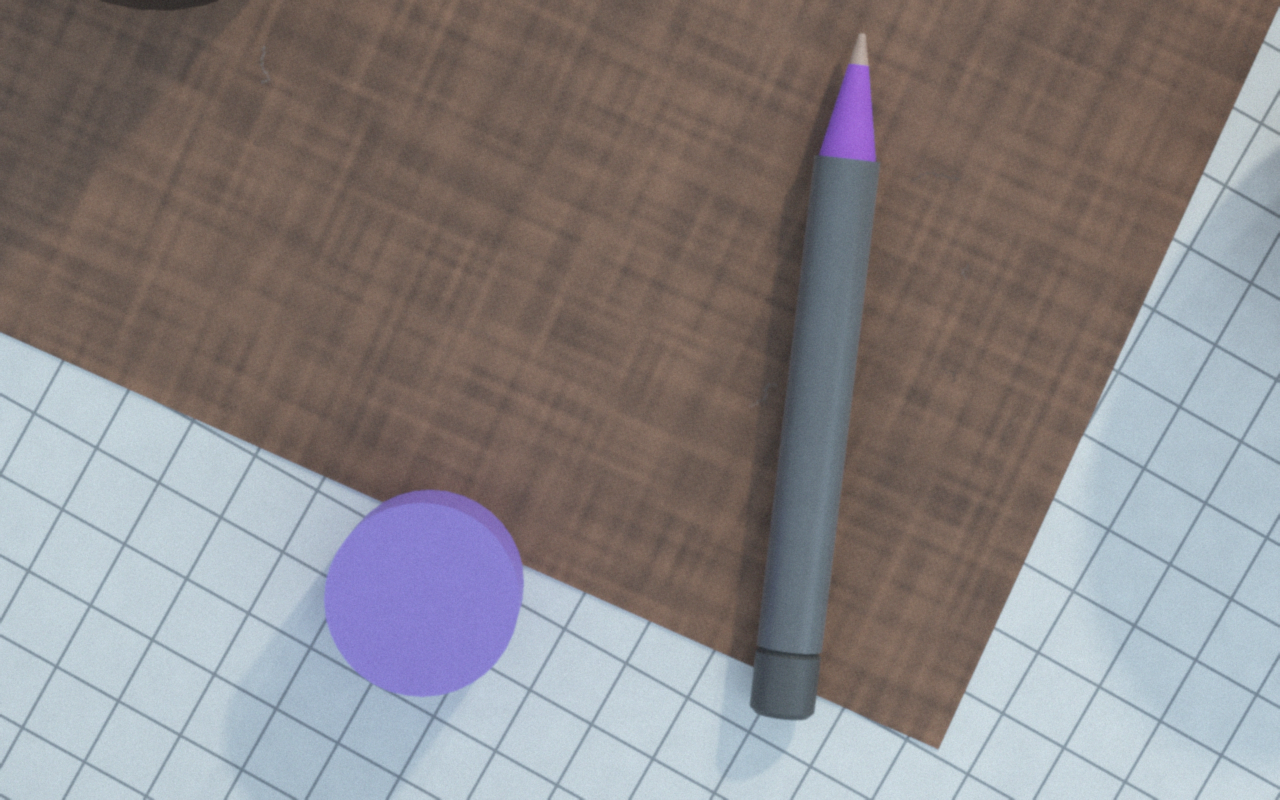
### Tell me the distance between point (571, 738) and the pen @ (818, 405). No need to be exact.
70 millimeters

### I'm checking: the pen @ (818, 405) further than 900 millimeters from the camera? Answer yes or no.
no

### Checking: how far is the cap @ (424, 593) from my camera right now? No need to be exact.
507 millimeters

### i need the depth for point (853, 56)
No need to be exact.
516 millimeters

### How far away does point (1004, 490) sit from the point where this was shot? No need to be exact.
528 millimeters

